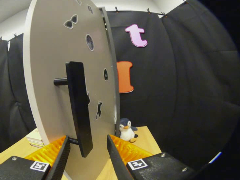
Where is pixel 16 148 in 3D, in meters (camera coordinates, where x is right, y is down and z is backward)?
(-0.745, 0.544, -0.419)

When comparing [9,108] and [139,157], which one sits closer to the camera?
[139,157]

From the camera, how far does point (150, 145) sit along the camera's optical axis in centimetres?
67.4

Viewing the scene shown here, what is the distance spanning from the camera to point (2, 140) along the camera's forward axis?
514 mm

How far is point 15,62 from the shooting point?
827 millimetres

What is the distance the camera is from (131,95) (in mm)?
1011

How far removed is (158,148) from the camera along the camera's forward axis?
61.7 cm

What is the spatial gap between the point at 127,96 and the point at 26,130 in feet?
4.28

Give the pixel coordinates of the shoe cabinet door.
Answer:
(50, 68)

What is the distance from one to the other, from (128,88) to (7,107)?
1402 mm

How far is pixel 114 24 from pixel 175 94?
3.240ft

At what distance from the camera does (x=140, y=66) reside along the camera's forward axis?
3.193ft

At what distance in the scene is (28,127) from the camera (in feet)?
2.99

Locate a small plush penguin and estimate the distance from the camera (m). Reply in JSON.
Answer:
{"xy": [127, 129], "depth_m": 0.765}

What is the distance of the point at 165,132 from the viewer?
1073 millimetres

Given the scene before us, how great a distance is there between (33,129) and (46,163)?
4.620ft

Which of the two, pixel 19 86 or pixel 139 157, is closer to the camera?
pixel 139 157

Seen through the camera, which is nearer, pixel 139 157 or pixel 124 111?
pixel 139 157

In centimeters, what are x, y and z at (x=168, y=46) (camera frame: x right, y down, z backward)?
(52.3, -48.5, -93.2)
